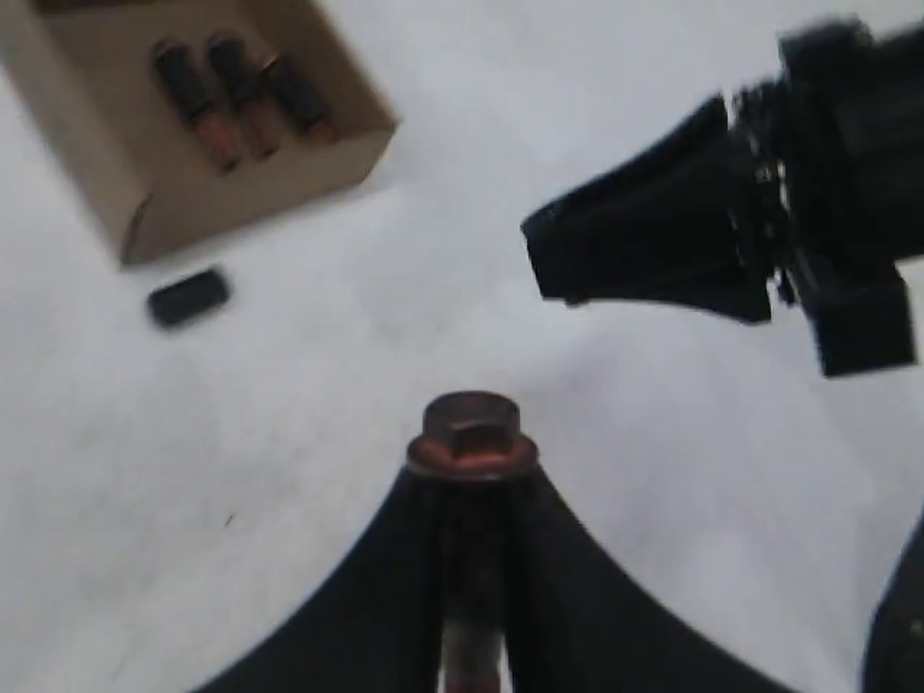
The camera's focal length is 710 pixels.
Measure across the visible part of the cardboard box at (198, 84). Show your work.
Actual size ≈ 18.1 cm
Opposite edges: (49, 139), (335, 34)
Apparent size = sqrt((335 - 49)^2 + (139 - 34)^2) = 305 px
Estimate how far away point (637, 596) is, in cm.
7.7
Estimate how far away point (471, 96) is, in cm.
66.8
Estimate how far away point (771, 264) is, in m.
0.246
